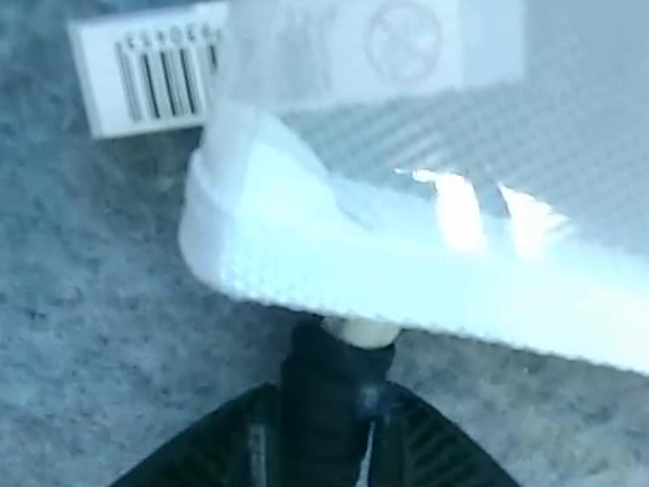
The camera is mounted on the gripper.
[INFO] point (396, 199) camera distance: 11.4 centimeters
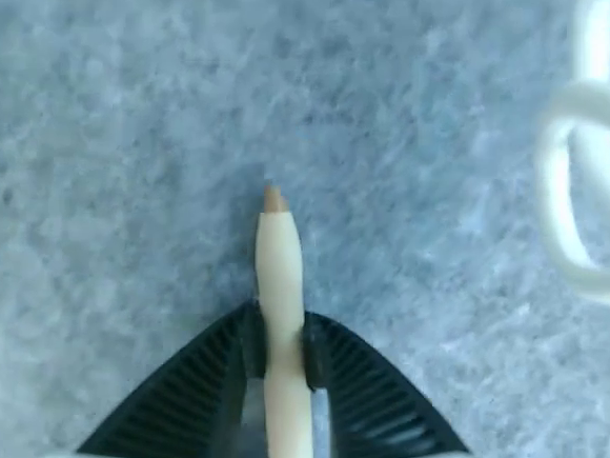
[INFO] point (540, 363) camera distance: 13.1 centimeters
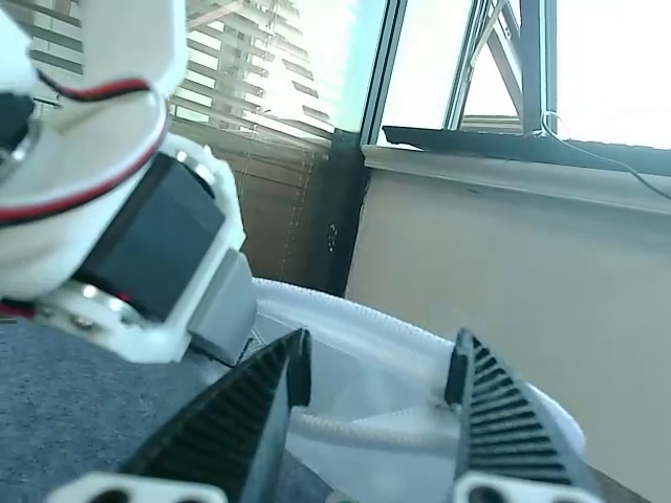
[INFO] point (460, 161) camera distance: 57.3 centimeters
